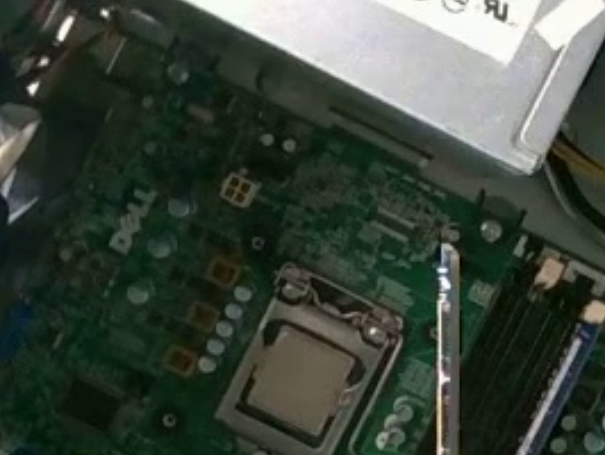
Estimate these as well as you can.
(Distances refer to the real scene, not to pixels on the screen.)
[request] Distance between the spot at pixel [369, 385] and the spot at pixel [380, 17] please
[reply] 176 millimeters
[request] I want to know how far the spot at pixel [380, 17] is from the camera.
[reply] 195 millimeters
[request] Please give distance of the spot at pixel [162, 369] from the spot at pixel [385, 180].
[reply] 110 millimeters
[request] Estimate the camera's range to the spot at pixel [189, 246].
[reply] 346 millimeters
